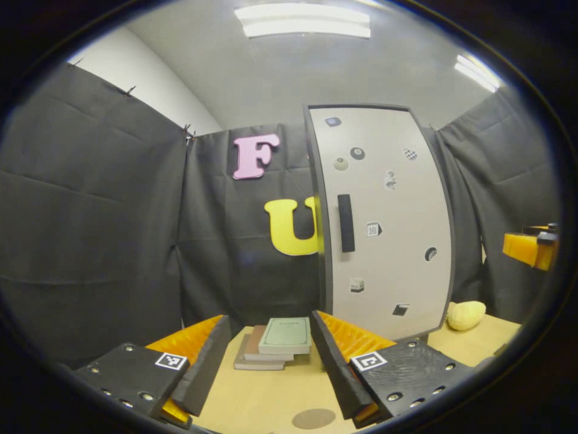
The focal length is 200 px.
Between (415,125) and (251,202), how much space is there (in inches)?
38.40

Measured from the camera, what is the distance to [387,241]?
0.438 metres

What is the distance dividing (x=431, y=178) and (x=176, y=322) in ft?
4.396

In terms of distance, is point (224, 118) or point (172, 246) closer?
point (172, 246)

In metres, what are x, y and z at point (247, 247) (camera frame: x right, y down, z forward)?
(-0.235, 0.199, 1.074)

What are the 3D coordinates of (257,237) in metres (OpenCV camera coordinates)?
(-0.180, 0.136, 1.087)

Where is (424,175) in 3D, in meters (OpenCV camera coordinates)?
(0.398, -0.135, 0.451)

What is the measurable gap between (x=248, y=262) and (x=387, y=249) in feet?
2.658

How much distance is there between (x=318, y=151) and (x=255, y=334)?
2.616 ft

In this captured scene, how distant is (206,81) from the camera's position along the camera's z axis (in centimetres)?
171.0

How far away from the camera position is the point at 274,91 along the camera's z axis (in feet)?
6.784

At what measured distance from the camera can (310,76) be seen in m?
1.782

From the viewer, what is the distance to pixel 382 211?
45.4 centimetres

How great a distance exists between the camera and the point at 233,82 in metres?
1.835

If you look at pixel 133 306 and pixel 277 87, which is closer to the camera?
pixel 133 306

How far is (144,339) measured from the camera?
54.1cm

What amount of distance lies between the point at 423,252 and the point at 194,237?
44.43 inches

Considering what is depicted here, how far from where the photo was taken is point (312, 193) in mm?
1151

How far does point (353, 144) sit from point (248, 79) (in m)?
2.266

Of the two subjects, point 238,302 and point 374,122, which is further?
point 238,302

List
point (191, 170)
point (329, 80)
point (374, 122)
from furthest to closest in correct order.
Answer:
point (329, 80)
point (191, 170)
point (374, 122)

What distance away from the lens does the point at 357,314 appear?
409 millimetres

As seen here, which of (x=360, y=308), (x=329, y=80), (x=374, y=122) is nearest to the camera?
(x=360, y=308)
